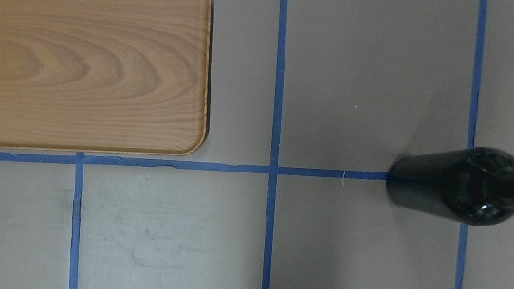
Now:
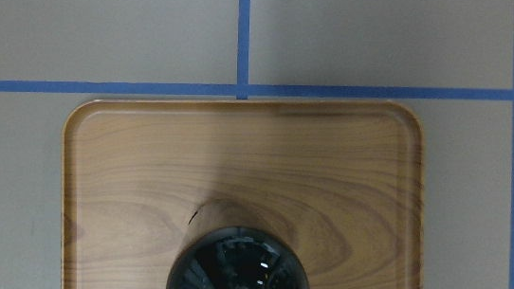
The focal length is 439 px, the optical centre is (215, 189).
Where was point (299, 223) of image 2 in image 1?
[124, 59]
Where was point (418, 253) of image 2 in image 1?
[208, 84]
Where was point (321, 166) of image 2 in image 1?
[142, 19]
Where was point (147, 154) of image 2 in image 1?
[18, 7]
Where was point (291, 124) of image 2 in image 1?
out of view
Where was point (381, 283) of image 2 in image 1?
[182, 105]
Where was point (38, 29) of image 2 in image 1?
out of view
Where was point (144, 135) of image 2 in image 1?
out of view
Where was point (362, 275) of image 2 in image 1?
[168, 98]
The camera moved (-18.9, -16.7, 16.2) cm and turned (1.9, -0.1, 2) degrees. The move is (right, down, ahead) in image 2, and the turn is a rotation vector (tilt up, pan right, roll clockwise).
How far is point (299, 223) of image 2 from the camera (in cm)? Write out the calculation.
In image 1: (124, 59)
Lens distortion: small
Without the rotation = (124, 59) rotated by (-1.9, 0.1, -2) degrees = (121, 78)
Parallax in x = 121 − 299 = -178 px
Pixels from centre = 121 − 215 = -94 px
Depth = (focal length × move right − pixels from centre × move ahead) / parallax = (439 × (-18.9) − (-94) × 16.2) / (-178) = (-8297.1 − (-1522.8)) / (-178) = -6774.3 / (-178) = 38.1 cm
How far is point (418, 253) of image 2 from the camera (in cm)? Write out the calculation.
In image 1: (208, 84)
Lens distortion: small
Without the rotation = (208, 84) rotated by (-1.9, 0.1, -2) degrees = (205, 100)
Parallax in x = 205 − 418 = -213 px
Pixels from centre = 205 − 215 = -10 px
Depth = (focal length × move right − pixels from centre × move ahead) / parallax = (439 × (-18.9) − (-10) × 16.2) / (-213) = (-8297.1 − (-162)) / (-213) = -8135.1 / (-213) = 38.2 cm
